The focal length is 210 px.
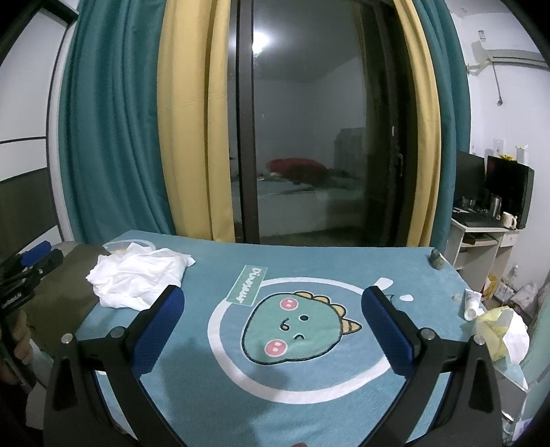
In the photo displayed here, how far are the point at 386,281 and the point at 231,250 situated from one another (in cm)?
42.7

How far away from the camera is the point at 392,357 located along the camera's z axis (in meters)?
0.067

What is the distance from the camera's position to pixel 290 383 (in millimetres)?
238

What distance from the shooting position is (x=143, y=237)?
2.257 ft

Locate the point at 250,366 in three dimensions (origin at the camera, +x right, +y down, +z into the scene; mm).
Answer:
(-34, 205, 268)

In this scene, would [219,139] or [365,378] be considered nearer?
[365,378]

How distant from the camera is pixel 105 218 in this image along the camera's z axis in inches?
26.57

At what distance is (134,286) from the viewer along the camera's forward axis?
381 mm

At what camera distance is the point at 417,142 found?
769 mm

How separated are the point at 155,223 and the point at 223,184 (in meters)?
0.320

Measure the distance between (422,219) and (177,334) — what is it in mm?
1089

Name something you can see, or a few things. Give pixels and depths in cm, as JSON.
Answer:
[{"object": "dinosaur", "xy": [299, 330], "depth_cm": 33.3}]

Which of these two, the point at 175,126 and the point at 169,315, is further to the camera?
the point at 175,126

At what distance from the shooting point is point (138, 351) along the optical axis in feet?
0.190

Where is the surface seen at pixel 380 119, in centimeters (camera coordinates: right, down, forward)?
(63.0, -64.5, 100.7)

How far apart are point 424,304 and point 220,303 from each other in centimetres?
42.2

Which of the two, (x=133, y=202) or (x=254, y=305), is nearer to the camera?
(x=254, y=305)

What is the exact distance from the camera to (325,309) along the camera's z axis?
1.238 feet
